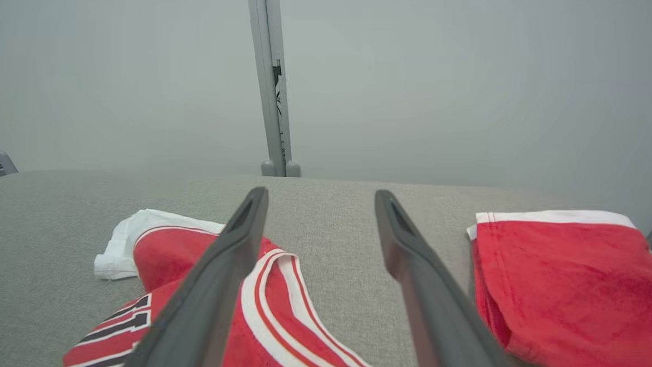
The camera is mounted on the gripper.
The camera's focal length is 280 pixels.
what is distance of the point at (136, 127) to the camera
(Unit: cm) Approximately 74.4 centimetres
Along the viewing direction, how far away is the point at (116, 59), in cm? Approximately 64.9 centimetres
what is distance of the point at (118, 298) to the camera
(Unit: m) Approximately 0.233 metres
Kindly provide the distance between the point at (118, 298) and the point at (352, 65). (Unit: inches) Approximately 21.9 inches
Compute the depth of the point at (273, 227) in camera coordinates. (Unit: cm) Approximately 31.2 centimetres
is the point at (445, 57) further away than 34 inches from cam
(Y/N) N
